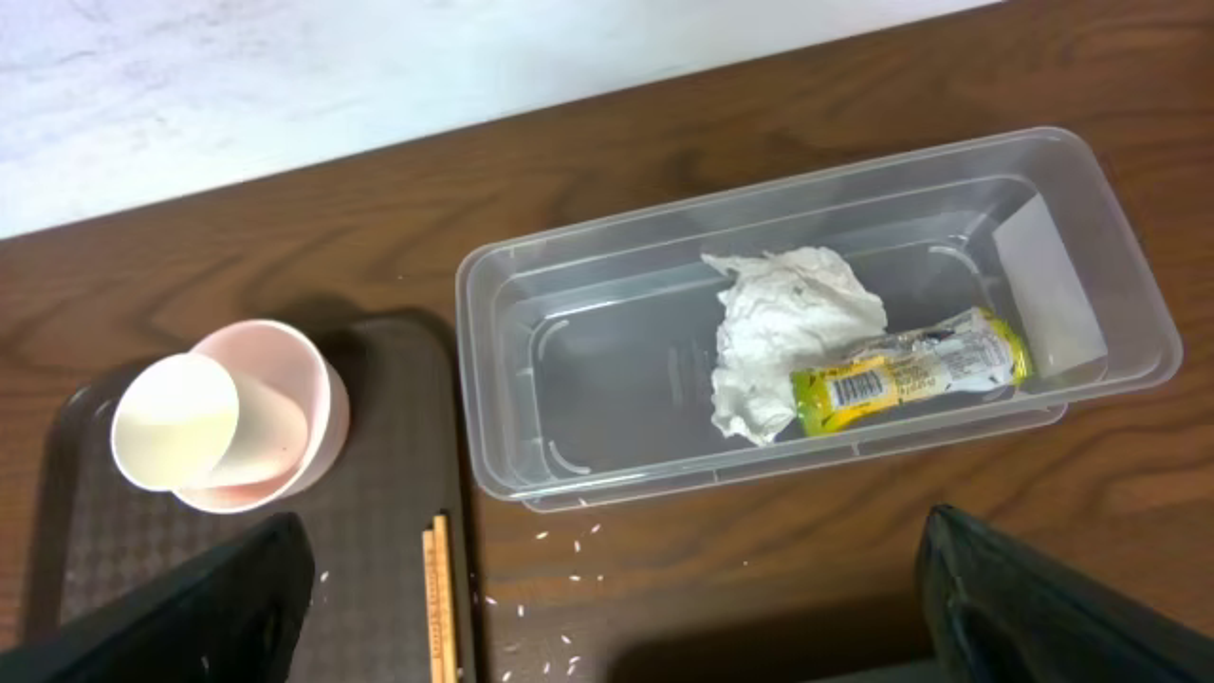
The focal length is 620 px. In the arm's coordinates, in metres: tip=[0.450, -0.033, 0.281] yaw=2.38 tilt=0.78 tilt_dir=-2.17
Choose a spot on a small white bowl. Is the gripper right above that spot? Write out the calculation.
Small white bowl: at (262, 350)
Going straight down, the gripper lands at: (676, 557)
Gap right in the picture ≈ -0.264 m
Gap up in the picture ≈ 0.124 m
Picture right, in the arm's axes = (cos(yaw), sin(yaw)) = (cos(2.38), sin(2.38)) = (-0.724, 0.690)
Picture up, in the arm's axes = (-sin(yaw), cos(yaw)) = (-0.690, -0.724)
Move = gap right · picture right + gap up · picture up = -0.264 · (-0.724, 0.690) + 0.124 · (-0.690, -0.724) = (0.106, -0.272) m
Target = tip + move = (0.450, -0.033) + (0.106, -0.272) = (0.556, -0.305) m
Distance to move = √(0.106² + (-0.272)²) = 0.292 m
Lined up (within 0.02 m)? 0.292 ≥ 0.02, so no
